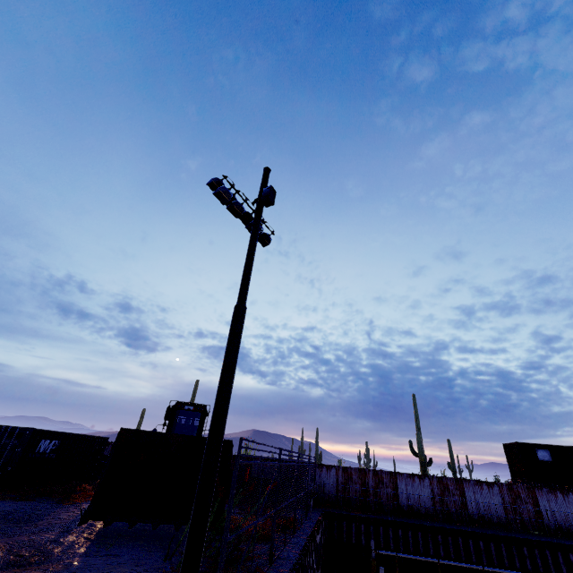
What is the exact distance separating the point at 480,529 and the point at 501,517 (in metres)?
2.22

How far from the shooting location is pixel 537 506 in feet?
56.1

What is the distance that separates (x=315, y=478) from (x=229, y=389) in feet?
51.3

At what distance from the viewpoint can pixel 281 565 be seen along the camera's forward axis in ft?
25.1

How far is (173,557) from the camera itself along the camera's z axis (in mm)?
7285

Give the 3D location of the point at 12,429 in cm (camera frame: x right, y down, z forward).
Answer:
(-1312, 685, 1374)

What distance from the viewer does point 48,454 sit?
1469 centimetres

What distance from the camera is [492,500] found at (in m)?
17.6

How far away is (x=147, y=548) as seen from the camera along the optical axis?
7.73 metres

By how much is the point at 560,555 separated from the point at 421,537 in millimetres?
6499

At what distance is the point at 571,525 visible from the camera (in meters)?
15.0

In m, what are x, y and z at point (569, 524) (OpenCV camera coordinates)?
(14.84, 12.45, 15.00)

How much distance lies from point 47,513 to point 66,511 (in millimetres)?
598

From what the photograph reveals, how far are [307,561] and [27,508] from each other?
10314mm

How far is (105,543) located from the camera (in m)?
7.38

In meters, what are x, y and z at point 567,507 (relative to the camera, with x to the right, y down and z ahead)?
(16.53, 13.00, 16.88)

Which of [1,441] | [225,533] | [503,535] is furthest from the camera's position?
[503,535]

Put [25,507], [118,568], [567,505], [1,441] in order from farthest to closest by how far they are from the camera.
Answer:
[567,505]
[1,441]
[25,507]
[118,568]

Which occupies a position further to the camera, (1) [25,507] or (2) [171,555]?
(1) [25,507]

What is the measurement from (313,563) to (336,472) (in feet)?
30.0

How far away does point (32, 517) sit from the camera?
9.83 m

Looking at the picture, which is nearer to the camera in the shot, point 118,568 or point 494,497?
point 118,568

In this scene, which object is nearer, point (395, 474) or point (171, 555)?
point (171, 555)
